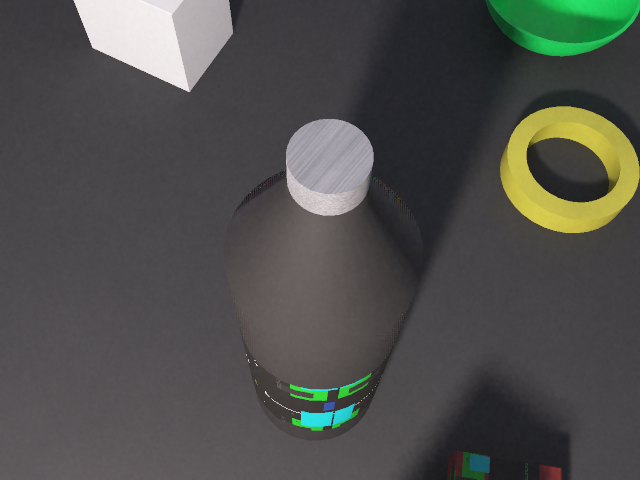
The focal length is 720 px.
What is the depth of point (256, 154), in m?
0.608
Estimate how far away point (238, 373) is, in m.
0.528
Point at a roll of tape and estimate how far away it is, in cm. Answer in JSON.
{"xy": [587, 135], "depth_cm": 60.7}
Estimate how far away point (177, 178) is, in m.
0.596
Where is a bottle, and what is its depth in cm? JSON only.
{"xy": [321, 280], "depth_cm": 27.7}
